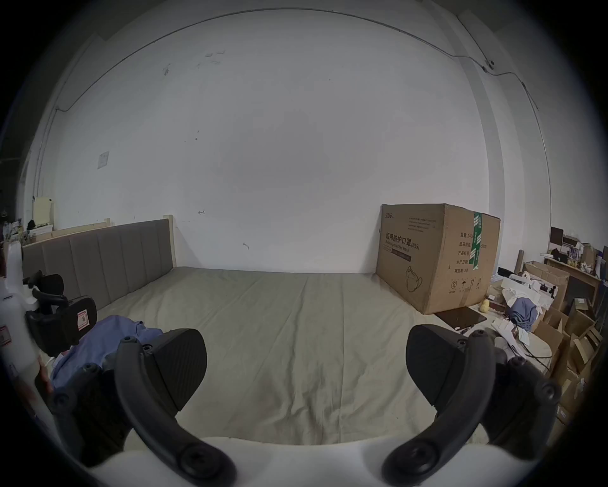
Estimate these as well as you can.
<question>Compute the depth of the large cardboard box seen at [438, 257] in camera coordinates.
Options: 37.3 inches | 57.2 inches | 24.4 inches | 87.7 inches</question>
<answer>24.4 inches</answer>
